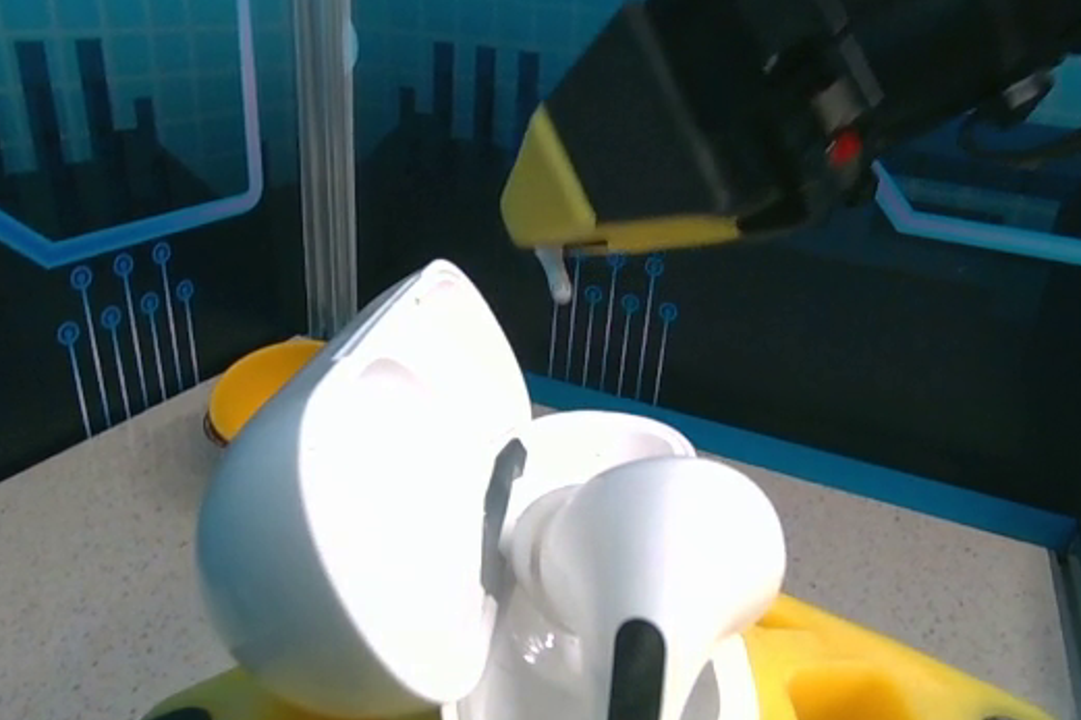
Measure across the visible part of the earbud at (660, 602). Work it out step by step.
True span ≈ 1.6 cm
Endpoints: (580, 637), (782, 551)
Apparent span = √((782 - 580)² + (637 - 551)²) = 220 px
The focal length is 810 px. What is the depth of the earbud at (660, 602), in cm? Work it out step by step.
Depth = focal length · true span / apparent span = 810 · 1.6 / 220 = 5.9 cm
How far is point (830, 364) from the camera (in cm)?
68.9
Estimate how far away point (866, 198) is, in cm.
24.5
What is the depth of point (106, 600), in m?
0.477
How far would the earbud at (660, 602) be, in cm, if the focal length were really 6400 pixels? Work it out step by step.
Depth = focal length · true span / apparent span = 6400 · 1.6 / 220 = 46.5 cm
